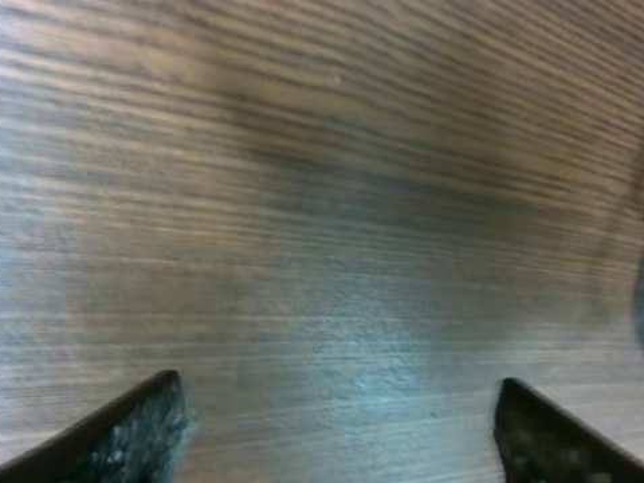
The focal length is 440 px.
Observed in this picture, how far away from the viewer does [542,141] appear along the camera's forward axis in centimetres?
13.2

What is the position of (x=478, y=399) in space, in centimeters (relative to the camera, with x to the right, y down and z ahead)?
(6.4, 6.5, 17.5)

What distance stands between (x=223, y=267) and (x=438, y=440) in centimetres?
12.4

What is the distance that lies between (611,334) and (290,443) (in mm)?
155

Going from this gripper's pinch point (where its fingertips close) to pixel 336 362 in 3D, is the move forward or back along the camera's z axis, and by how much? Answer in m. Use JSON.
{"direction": "forward", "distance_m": 0.043}

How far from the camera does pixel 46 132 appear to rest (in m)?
0.09

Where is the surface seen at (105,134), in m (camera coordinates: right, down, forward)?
(-0.044, -0.022, 0.090)

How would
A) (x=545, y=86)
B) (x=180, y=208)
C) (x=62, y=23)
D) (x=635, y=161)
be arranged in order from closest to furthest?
1. (x=62, y=23)
2. (x=180, y=208)
3. (x=545, y=86)
4. (x=635, y=161)

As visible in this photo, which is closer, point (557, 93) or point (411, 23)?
point (411, 23)

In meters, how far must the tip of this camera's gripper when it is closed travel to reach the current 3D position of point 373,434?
0.08

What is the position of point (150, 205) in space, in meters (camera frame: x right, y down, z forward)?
(-0.038, -0.008, 0.099)

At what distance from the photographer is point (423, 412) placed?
0.543 ft

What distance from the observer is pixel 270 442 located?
14.3 centimetres

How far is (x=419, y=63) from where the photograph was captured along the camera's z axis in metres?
0.11

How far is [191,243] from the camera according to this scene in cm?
10.6

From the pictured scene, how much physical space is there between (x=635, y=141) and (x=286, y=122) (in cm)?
12.7

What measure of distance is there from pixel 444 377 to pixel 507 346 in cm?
3.0

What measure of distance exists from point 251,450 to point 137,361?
5.2cm

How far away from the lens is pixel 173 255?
10.5 centimetres

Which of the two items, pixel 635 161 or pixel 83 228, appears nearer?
pixel 83 228

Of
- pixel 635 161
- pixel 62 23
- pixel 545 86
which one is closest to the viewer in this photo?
pixel 62 23

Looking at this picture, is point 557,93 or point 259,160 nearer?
point 259,160

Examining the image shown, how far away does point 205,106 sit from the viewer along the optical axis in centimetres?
9.4

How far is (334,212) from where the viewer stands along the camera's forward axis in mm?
116

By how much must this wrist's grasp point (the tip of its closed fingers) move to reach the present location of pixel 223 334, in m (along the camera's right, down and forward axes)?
(-0.031, -0.009, 0.024)

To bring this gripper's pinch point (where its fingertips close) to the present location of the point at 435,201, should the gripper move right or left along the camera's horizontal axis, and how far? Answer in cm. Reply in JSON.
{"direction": "right", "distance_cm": 2.9}

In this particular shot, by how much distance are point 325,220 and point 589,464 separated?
7.7cm
